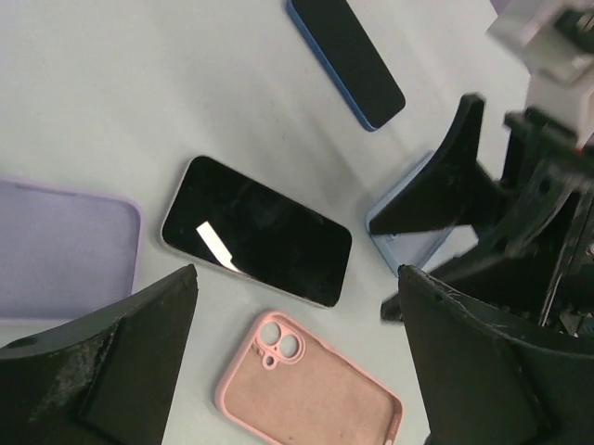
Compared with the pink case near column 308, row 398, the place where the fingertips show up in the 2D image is higher.
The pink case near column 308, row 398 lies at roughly 26.1 cm from the camera.
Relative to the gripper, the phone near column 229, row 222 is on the left.
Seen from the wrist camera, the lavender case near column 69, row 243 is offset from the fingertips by 13.1 cm left.
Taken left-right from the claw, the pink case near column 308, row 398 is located 0.8 cm right.
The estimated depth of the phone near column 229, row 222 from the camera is 25.4 cm.
